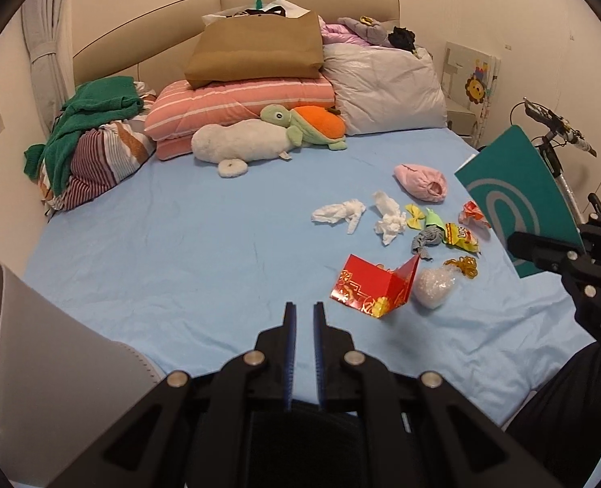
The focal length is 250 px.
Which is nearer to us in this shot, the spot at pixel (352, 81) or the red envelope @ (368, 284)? The closer one is the red envelope @ (368, 284).
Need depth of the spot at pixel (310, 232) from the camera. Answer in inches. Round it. That's 19 in.
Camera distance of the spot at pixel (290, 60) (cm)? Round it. The depth is 58 cm.
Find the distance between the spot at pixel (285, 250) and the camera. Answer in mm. The spot at pixel (285, 250) sits about 450 mm away.
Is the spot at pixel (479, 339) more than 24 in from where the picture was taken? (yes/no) no
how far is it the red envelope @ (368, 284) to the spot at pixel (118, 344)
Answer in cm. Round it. It's about 41 cm.
